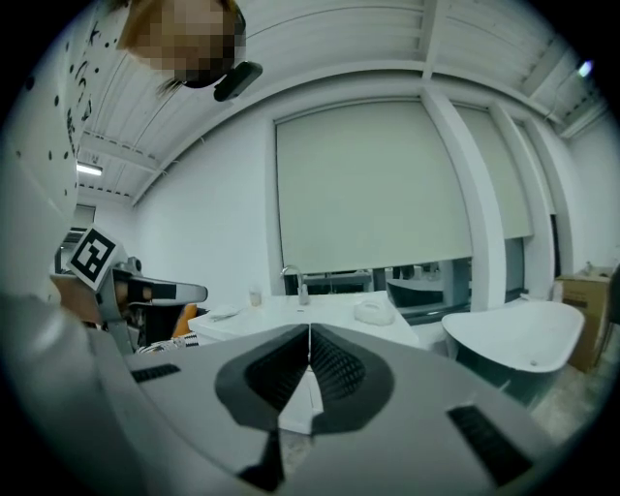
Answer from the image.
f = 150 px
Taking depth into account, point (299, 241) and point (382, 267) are 44.9 cm apart.
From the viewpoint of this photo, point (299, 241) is 79.2 cm away.
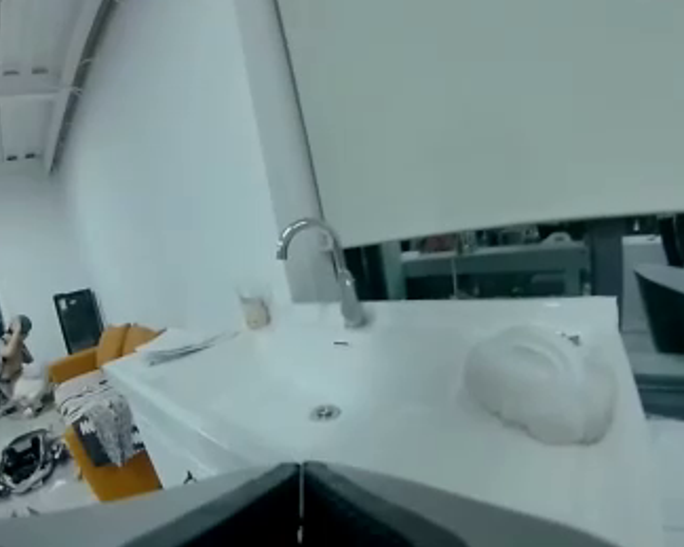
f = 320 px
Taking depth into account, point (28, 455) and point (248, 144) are 210.5 cm apart.
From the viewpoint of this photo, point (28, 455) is 114.4 cm away.
